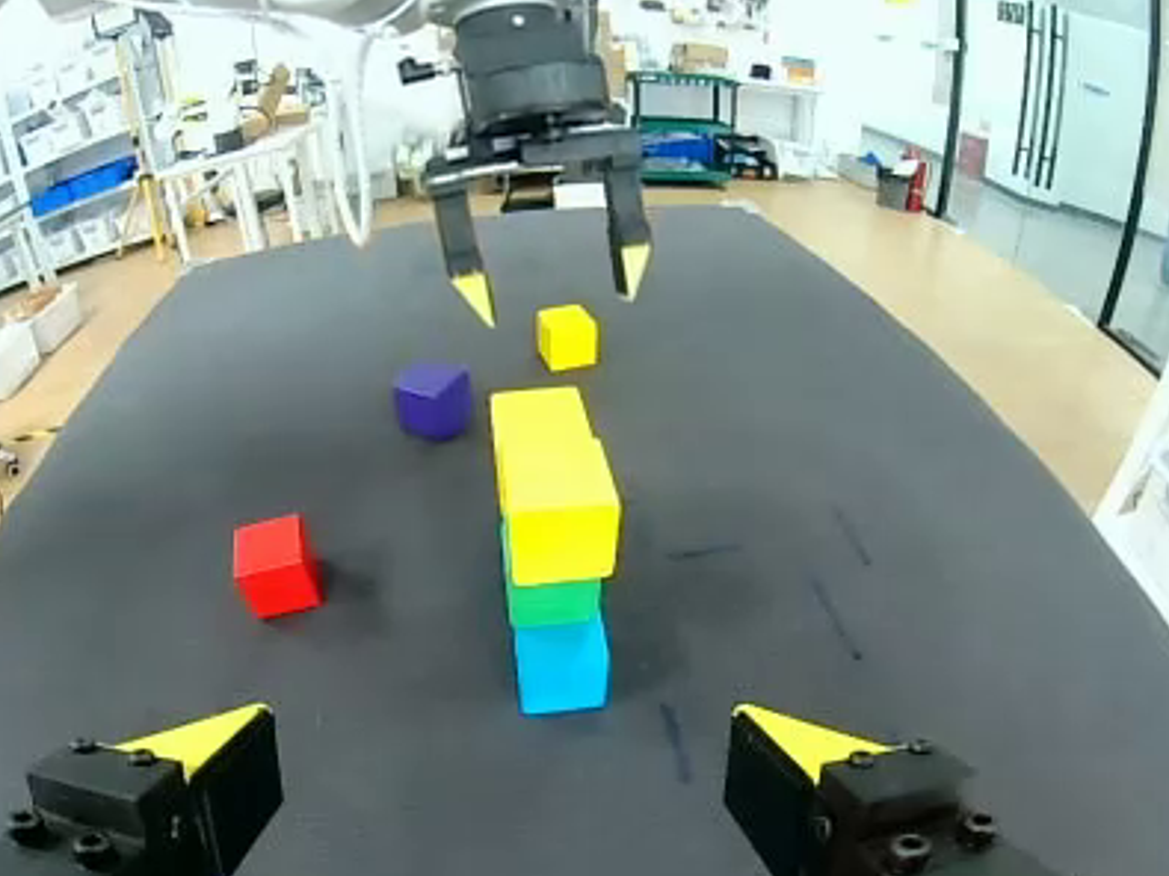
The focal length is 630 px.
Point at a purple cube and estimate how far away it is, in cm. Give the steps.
Pixel: (433, 401)
Endpoints: (433, 362), (433, 442)
Apparent size = 442 - 362 = 80 px
True size ≈ 4.5 cm
Depth = focal length * true size / apparent size = 630 * 4.5 / 80 = 35.4 cm
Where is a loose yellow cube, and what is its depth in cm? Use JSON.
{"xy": [566, 338], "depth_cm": 38.2}
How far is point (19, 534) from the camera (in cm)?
30.1
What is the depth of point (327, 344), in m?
0.44
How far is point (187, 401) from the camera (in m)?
0.40
